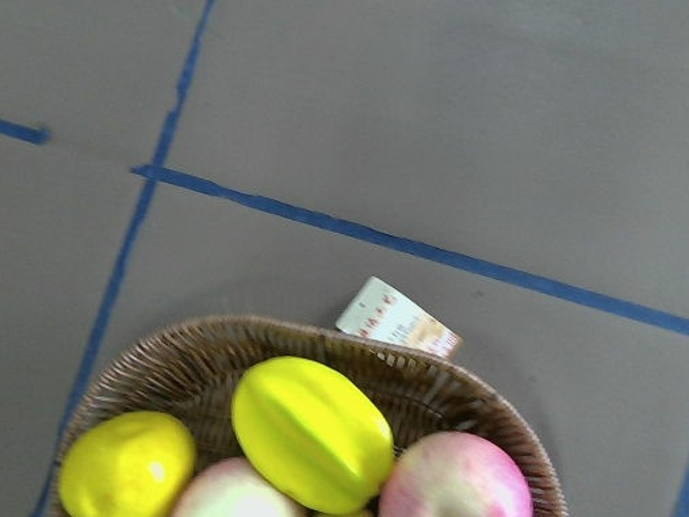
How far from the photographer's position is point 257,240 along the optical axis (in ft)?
1.42

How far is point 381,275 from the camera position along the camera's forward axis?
417mm

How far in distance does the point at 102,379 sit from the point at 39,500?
0.12 meters

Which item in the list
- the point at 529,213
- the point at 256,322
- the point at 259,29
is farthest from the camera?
the point at 259,29

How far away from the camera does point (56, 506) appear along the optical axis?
0.39 m

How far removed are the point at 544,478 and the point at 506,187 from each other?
0.595 feet

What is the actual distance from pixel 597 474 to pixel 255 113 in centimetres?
32.8

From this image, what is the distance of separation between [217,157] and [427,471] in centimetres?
25.3

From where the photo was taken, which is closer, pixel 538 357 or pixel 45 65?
pixel 538 357

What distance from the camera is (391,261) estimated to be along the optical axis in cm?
41.7

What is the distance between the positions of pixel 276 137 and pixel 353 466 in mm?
225

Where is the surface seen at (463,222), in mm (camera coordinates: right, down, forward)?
(79, -24, 412)

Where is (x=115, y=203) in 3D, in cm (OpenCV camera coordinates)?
(-16.2, -3.9, 44.9)

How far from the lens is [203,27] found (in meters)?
0.45

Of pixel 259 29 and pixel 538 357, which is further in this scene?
pixel 259 29

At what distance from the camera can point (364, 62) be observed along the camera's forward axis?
0.43m

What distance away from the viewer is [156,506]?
1.138 ft

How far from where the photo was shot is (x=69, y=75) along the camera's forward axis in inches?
18.20

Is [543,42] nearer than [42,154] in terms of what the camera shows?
Yes

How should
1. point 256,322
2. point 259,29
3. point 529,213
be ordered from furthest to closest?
point 259,29, point 529,213, point 256,322

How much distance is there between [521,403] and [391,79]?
0.23 meters

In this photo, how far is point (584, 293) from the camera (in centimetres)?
39.8

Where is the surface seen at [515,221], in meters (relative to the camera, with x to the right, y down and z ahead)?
(0.112, -0.024, 0.408)
